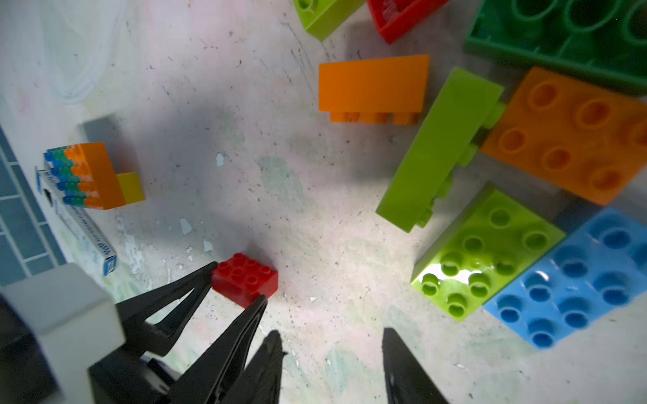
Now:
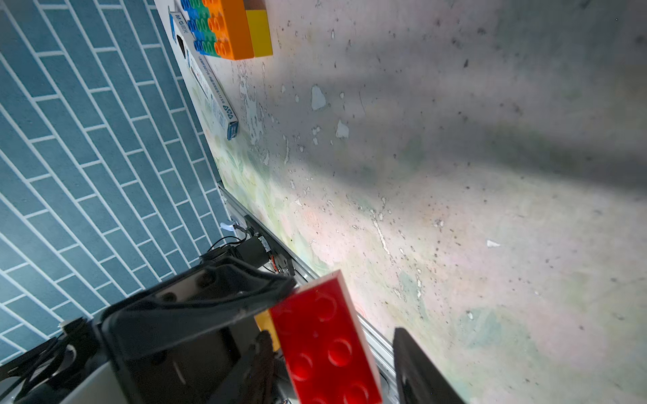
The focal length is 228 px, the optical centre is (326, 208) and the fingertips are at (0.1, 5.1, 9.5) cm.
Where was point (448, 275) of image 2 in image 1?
[304, 334]
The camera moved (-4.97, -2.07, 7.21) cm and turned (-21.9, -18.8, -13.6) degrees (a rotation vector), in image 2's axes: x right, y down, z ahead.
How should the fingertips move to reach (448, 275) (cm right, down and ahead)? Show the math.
In image 1: (304, 334)
Lens distortion: small
With the camera's turn undone = (304, 334) rotated by (21.9, 18.8, 13.6) degrees = (362, 238)
Shift in x = 362 - 448 = -86 px
Pixels from centre = 362 - 326 = 36 px
Depth = (focal length * move right - pixels from centre * move ahead) / shift = (228 * (-4.97) - 36 * 7.21) / (-86) = (-1133.16 - 259.56) / (-86) = -1392.72 / (-86) = 16.2 cm
Right of the camera: about 8.7 cm
Down from the camera: about 4.5 cm
Offset = (right, down, depth) - fingertips = (8.7, 4.5, 16.2) - (0.1, 5.1, 9.5) = (8.6, -0.6, 6.7) cm
Between the fingers? no
